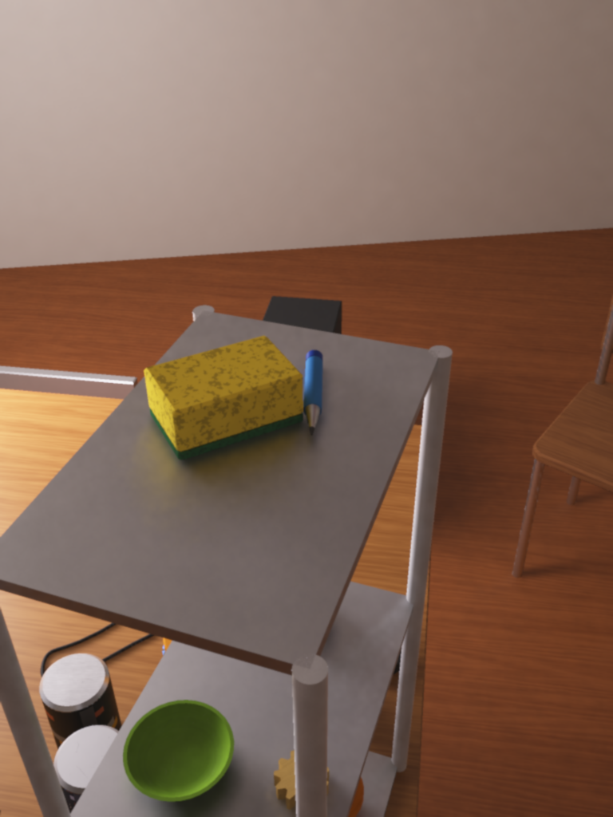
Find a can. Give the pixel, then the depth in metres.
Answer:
[78, 696], 0.890 metres

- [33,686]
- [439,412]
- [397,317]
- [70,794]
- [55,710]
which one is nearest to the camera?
[439,412]

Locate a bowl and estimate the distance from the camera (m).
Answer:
(178, 750), 0.650 m

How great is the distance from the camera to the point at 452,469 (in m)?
2.787

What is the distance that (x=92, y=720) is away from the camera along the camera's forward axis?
2.951ft

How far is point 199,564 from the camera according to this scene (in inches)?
17.67

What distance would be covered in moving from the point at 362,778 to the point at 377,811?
1.57 inches

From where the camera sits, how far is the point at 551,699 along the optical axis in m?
2.079

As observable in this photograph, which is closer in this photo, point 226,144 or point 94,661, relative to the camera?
point 94,661

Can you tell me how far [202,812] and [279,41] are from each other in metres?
3.491

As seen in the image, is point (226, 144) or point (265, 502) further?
point (226, 144)

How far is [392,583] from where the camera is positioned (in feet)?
3.795

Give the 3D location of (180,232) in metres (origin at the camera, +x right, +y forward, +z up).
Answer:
(-0.601, 4.016, 0.842)

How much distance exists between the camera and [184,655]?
727mm

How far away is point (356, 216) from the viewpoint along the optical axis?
4.088 metres

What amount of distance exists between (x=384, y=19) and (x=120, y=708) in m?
3.313

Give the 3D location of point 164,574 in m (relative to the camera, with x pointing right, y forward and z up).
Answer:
(-0.075, 0.443, -0.087)

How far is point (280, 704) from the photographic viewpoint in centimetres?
68.7

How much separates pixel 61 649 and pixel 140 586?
0.706 meters
